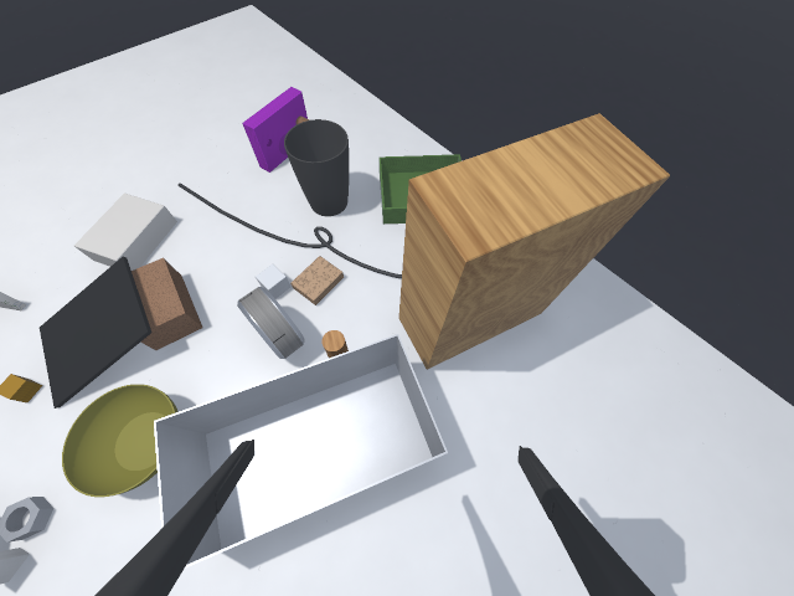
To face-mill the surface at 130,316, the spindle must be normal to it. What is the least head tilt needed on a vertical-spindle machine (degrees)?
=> 22 deg
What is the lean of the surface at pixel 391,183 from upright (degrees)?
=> 90 deg
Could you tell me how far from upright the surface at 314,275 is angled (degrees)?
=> 90 deg
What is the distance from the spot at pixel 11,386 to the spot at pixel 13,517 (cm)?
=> 13.5 centimetres
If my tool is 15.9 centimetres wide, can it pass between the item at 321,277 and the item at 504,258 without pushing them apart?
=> No
